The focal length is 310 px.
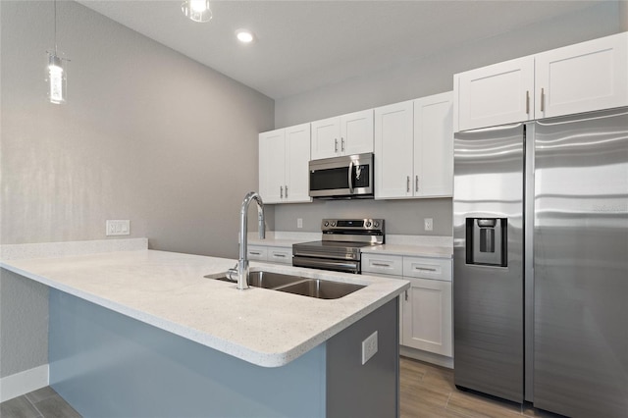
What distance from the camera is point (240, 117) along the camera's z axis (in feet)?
12.2

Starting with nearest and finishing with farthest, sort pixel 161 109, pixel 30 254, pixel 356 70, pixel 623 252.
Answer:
1. pixel 623 252
2. pixel 30 254
3. pixel 161 109
4. pixel 356 70

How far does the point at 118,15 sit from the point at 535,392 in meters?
3.98

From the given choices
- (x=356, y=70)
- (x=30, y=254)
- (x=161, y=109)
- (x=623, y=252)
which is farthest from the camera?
(x=356, y=70)

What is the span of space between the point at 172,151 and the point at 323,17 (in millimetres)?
1812

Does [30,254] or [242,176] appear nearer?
[30,254]

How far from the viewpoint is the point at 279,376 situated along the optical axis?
3.27 ft

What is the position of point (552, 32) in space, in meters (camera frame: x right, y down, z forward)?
(1.93, -1.43, 2.51)

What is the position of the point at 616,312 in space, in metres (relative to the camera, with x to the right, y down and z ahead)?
(1.66, 0.57, 1.70)

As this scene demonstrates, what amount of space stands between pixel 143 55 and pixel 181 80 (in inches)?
14.9

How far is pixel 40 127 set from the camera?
212 cm

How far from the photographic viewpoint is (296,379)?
0.97 metres

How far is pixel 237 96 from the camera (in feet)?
12.0

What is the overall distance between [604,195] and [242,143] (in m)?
3.28

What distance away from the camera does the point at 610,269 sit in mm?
1714

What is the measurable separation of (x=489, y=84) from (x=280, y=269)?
186cm

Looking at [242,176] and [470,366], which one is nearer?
[470,366]

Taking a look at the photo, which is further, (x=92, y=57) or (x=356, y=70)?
(x=356, y=70)

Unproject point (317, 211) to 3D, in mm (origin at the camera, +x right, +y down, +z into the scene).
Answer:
(42, 30, 3812)

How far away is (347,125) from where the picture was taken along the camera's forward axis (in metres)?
3.25

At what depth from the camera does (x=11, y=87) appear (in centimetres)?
201

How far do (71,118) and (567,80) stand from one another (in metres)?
3.34

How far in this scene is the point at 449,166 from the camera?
2.66m
